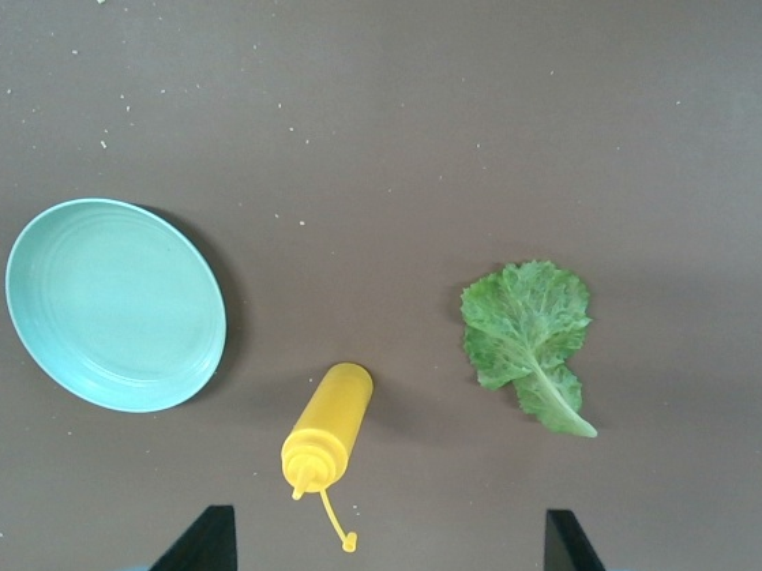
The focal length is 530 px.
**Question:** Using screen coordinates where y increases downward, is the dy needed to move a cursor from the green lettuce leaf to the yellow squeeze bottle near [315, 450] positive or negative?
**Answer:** Positive

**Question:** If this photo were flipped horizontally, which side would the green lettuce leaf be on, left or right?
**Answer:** Left

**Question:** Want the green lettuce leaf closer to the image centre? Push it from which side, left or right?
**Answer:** Right

